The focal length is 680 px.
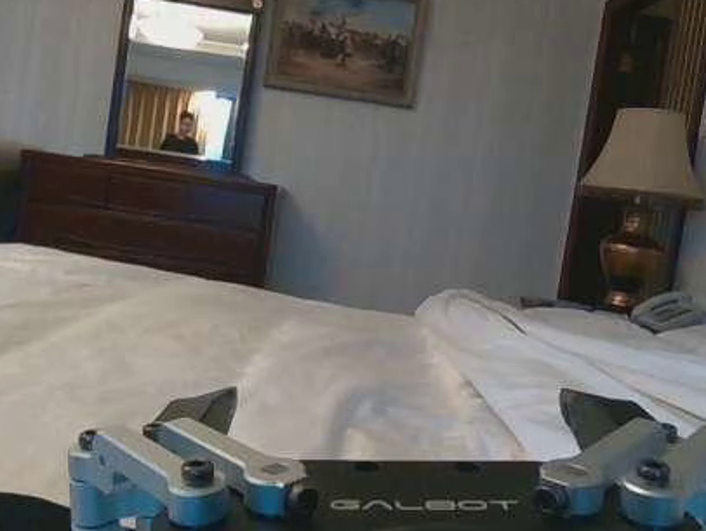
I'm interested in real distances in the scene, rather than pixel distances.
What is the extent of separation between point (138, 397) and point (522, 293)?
3180mm

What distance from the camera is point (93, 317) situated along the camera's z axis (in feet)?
3.468

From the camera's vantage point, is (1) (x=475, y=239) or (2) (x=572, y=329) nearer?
(2) (x=572, y=329)

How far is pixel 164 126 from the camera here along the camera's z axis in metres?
3.526

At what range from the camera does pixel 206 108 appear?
3525mm

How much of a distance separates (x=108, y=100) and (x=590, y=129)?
8.291ft

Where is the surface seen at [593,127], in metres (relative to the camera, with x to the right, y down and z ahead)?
(1.268, -0.723, 3.531)

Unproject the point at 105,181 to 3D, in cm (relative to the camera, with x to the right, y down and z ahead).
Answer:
(-112.2, -37.9, 309.5)

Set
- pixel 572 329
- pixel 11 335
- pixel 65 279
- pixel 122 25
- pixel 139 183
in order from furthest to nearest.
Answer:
pixel 122 25 → pixel 139 183 → pixel 65 279 → pixel 572 329 → pixel 11 335

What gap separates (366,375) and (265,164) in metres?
2.805

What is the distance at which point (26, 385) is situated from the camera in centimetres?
72.2

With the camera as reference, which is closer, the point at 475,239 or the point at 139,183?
the point at 139,183

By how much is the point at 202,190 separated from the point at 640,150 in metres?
1.864

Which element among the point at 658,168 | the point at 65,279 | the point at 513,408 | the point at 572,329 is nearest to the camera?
the point at 513,408

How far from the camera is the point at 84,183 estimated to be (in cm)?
309.2

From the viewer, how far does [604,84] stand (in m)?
3.503

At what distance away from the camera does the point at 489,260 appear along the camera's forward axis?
368.8 cm

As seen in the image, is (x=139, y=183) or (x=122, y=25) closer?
(x=139, y=183)

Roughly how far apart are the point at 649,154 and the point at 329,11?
1941 mm

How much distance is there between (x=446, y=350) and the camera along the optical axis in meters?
1.198

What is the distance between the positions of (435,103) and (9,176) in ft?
6.961

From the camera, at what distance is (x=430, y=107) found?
3.599 m

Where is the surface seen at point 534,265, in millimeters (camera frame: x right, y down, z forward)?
(992, 0, 3697)
